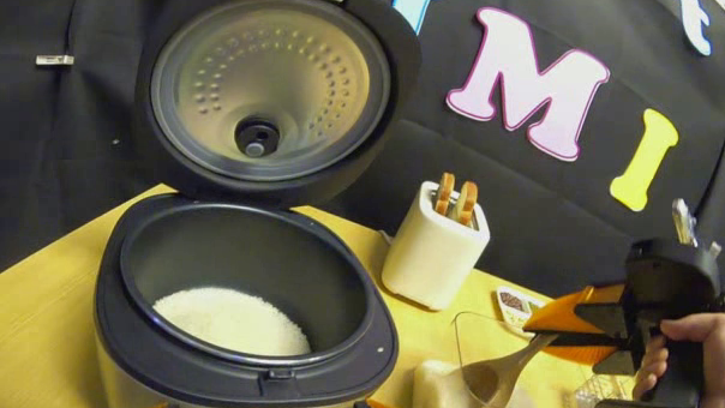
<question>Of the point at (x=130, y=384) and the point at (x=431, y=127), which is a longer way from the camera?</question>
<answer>The farther one is the point at (x=431, y=127).</answer>
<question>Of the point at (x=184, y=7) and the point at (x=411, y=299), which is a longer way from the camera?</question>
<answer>The farther one is the point at (x=411, y=299).</answer>
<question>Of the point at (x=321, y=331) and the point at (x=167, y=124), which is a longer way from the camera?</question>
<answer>The farther one is the point at (x=321, y=331).</answer>
